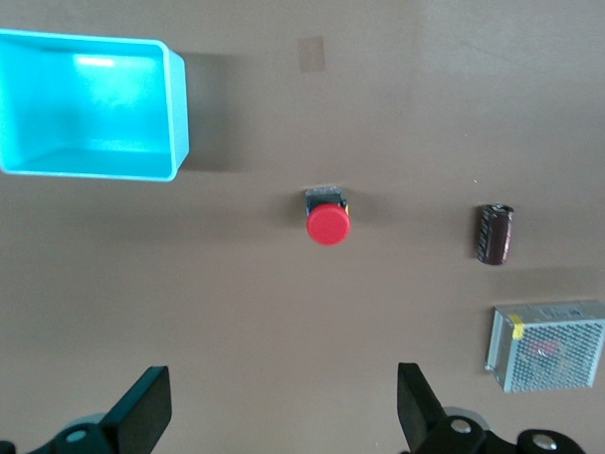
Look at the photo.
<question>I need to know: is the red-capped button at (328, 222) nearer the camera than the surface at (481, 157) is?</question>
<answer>Yep.</answer>
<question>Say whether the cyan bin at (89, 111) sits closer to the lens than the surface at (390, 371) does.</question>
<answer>Yep.</answer>
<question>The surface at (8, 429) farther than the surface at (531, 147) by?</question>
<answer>Around 0.129 meters.</answer>
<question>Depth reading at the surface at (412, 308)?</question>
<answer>Around 0.457 meters.</answer>
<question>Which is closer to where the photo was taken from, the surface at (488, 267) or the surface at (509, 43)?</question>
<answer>The surface at (509, 43).</answer>
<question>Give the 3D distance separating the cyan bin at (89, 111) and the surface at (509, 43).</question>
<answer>Around 0.404 meters.</answer>
